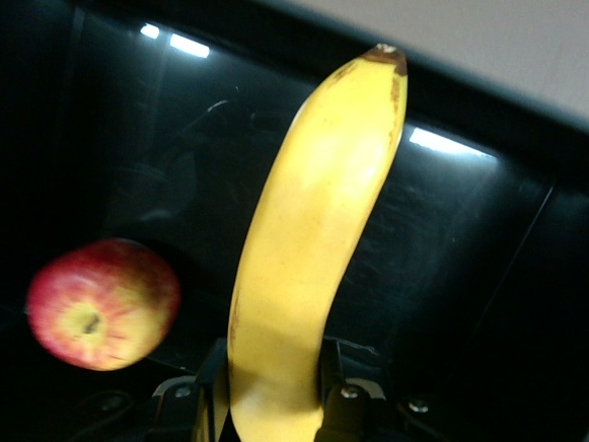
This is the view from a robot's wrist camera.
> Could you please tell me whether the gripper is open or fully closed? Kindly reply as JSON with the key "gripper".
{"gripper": "open"}
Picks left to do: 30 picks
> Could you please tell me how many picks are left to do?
30 picks
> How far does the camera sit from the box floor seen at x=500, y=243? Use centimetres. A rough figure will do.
about 25 cm
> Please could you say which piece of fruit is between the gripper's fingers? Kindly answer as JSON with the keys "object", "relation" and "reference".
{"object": "banana", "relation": "between", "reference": "gripper fingers"}
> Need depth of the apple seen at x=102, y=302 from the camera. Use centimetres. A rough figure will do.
about 20 cm
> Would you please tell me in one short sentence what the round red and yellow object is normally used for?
It is normally eaten as a fruit.
